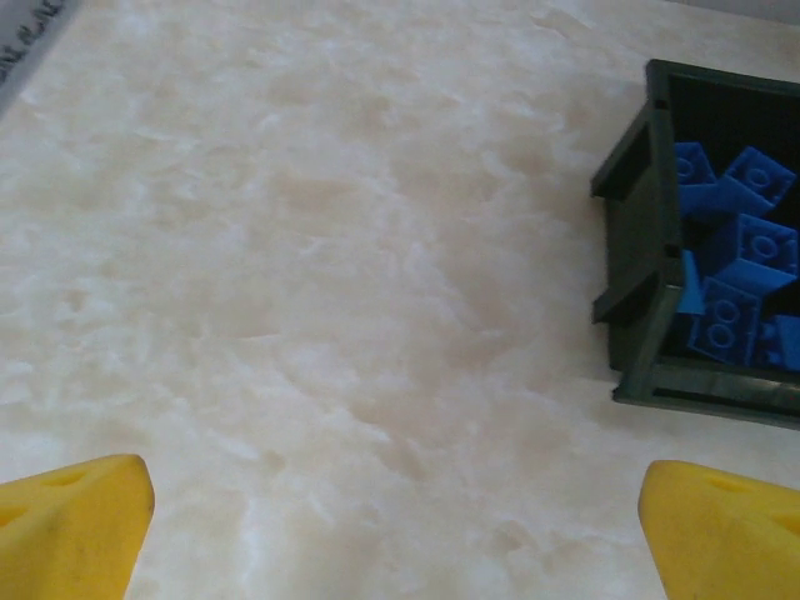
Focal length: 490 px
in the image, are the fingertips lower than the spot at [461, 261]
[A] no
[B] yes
[B]
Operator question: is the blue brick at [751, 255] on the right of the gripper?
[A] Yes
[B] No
[A]
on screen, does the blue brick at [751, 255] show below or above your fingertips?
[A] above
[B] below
[A]
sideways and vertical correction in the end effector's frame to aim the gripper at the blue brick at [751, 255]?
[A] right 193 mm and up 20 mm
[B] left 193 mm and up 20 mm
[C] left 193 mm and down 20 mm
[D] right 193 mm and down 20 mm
[D]
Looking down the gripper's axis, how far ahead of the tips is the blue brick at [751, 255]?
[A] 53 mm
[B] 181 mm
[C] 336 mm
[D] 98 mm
[B]
